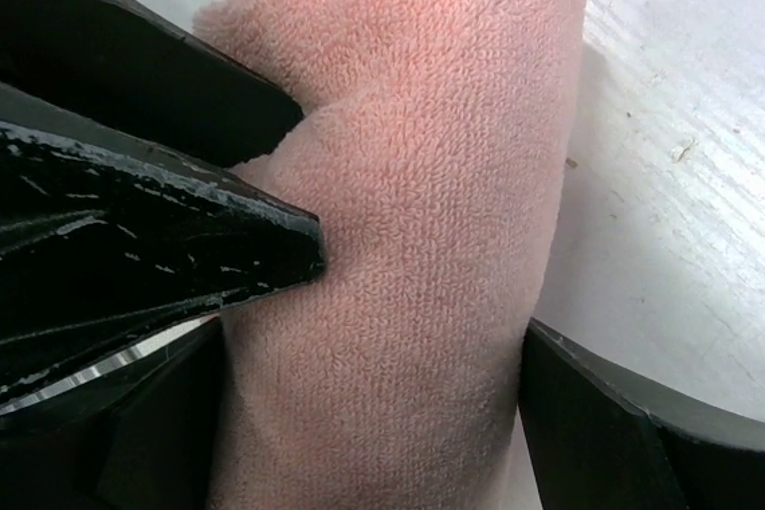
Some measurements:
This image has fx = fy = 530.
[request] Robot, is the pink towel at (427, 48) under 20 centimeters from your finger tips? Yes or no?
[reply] Yes
